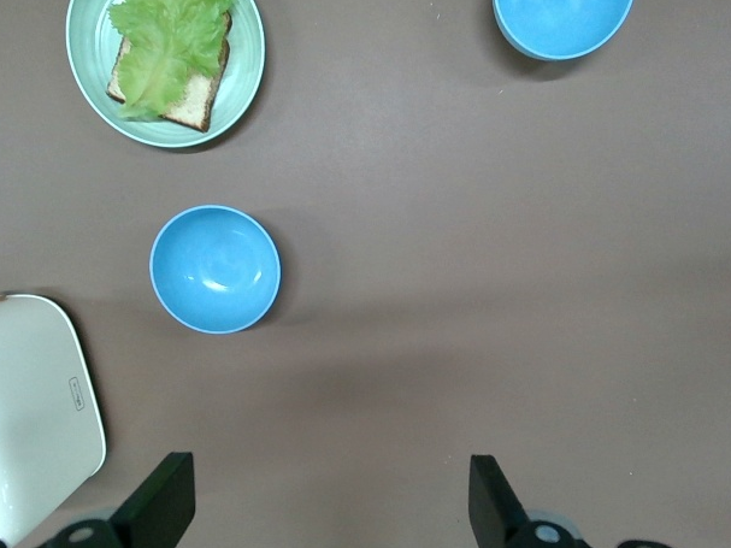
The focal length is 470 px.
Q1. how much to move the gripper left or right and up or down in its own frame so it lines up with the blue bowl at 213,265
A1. 0.157 metres to the left / 0.056 metres up.

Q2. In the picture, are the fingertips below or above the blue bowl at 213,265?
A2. Below.

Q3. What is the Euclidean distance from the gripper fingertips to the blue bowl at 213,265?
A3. Approx. 0.396 metres.

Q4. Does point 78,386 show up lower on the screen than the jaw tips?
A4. No.

